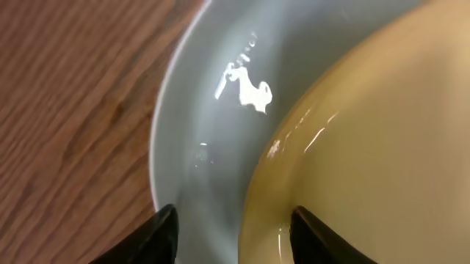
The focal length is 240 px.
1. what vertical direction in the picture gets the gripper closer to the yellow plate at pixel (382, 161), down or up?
Up.
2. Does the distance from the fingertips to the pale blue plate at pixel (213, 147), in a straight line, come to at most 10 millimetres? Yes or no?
No.
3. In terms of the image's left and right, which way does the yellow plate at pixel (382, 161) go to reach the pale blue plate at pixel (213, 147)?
Left.
